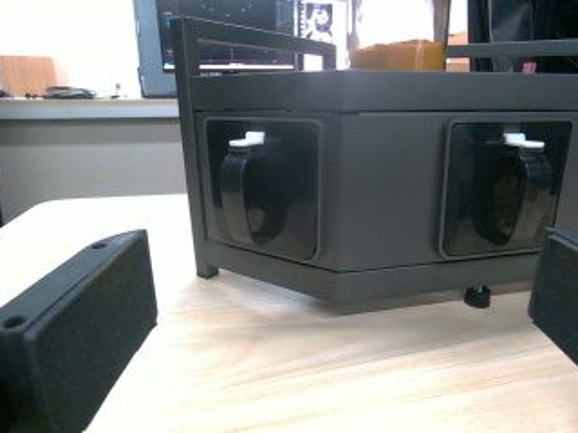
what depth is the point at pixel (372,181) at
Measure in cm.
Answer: 18.8
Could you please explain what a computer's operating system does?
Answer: It manages the computer's hardware and lets other programs run on it.
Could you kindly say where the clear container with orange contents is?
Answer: On top of the dark grey unit.
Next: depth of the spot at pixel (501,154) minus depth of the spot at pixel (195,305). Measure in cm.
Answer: -3.1
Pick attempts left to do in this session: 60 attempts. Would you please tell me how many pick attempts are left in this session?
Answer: 60 attempts.
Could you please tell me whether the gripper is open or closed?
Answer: The gripper is open.
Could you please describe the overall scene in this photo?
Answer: A dark grey unit with two glossy black front panels, each with a black handle, stands on a pale wood-grain table. Behind it, a screen and some cables can be seen on another surface in a bright room. Parts of a black gripper show at the left and right edges.
